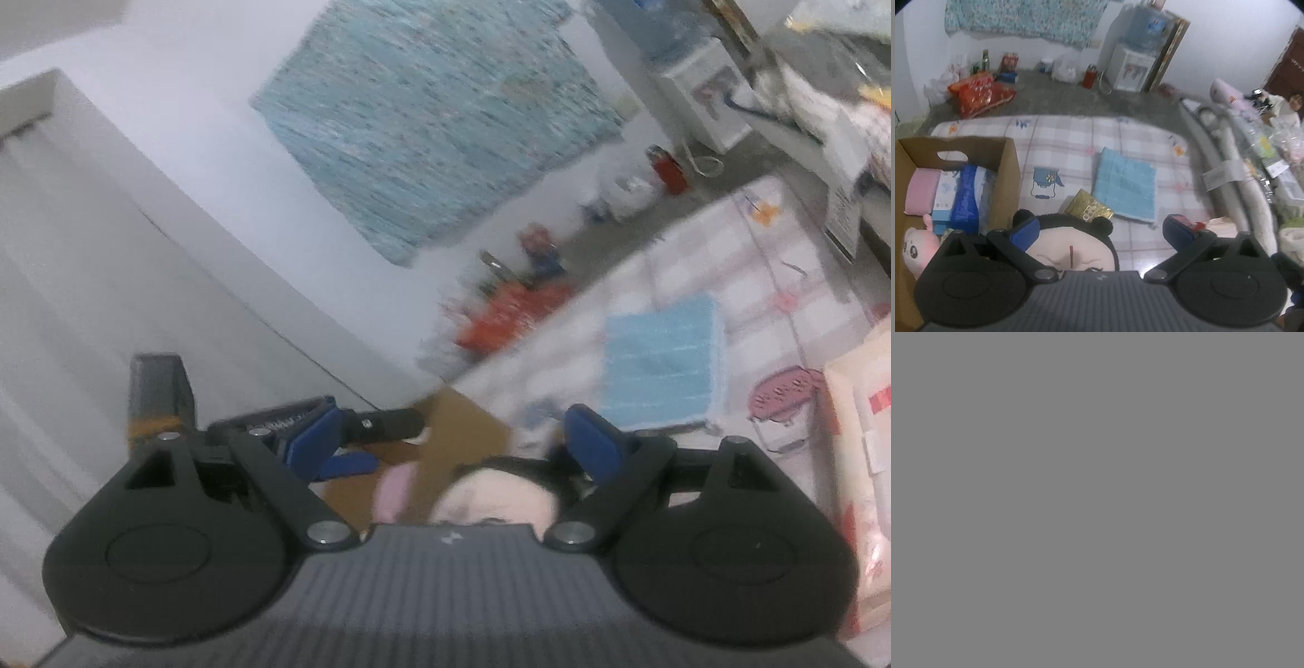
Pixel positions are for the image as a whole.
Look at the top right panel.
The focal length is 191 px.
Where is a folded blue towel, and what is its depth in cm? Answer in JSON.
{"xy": [1126, 185], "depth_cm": 40.9}
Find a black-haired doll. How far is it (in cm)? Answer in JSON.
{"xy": [1074, 245], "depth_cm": 22.2}
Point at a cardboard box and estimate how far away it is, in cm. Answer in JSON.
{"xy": [1005, 179], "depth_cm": 25.4}
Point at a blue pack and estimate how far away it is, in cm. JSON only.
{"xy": [965, 197], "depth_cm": 25.2}
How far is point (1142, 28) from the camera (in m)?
1.096
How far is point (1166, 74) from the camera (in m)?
1.599
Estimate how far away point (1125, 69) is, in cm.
137.2
